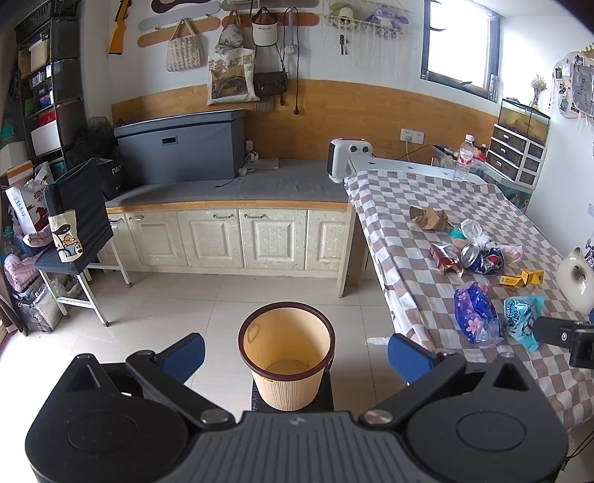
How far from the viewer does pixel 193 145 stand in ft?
4.233

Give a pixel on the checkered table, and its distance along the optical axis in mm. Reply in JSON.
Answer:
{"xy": [415, 230], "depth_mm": 637}

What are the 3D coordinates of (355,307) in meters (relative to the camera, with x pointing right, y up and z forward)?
(0.312, -0.193, 1.434)

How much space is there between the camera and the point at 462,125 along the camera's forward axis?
1464 mm

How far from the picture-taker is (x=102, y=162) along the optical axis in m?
1.149

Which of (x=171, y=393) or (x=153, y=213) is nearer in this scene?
(x=171, y=393)

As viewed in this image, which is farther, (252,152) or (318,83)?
(252,152)

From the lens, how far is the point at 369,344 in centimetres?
125.4

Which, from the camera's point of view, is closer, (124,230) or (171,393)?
(171,393)

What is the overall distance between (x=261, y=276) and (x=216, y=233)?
1.218 ft

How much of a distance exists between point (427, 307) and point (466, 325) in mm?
77

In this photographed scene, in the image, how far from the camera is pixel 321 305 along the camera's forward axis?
144.3 centimetres

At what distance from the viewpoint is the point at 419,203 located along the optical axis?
0.772 meters

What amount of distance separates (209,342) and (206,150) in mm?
978

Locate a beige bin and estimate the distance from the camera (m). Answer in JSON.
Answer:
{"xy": [286, 356], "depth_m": 0.891}

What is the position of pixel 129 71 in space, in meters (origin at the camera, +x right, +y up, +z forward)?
(-1.130, 1.351, 1.244)

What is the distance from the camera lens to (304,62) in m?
1.297

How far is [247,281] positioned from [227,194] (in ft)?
1.714

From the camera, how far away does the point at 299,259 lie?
152.1 cm
